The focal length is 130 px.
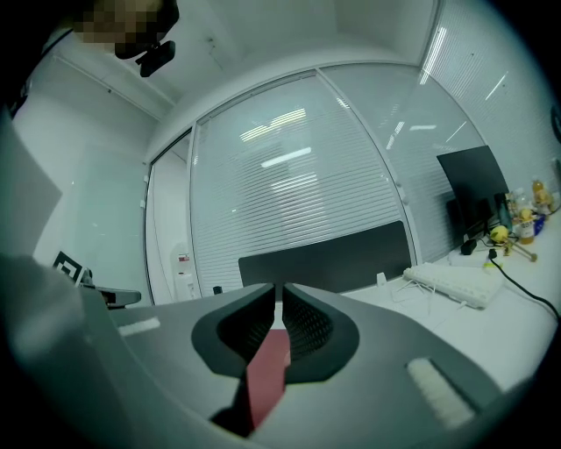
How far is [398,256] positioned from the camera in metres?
0.442

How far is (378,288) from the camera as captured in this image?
434 mm

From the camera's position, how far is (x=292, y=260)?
56.6cm

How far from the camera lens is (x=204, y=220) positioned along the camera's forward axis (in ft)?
2.608

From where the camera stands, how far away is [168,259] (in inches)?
59.15

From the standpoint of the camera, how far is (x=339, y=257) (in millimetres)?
512

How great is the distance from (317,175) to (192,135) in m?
1.208

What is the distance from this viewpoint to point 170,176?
5.153 feet

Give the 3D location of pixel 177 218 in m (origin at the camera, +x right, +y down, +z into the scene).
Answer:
(-1.474, -0.017, 1.620)

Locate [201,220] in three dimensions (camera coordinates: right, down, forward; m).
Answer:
(-0.528, 0.003, 0.805)

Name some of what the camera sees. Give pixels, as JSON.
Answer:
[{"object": "mat", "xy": [266, 373]}]

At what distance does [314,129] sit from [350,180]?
0.371 meters

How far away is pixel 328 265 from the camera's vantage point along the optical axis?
521 millimetres

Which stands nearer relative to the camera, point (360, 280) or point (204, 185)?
point (360, 280)

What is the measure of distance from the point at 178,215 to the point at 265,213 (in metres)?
1.678

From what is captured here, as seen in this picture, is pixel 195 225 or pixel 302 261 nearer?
pixel 302 261

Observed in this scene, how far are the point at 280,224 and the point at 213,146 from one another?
817mm

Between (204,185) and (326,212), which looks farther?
(204,185)
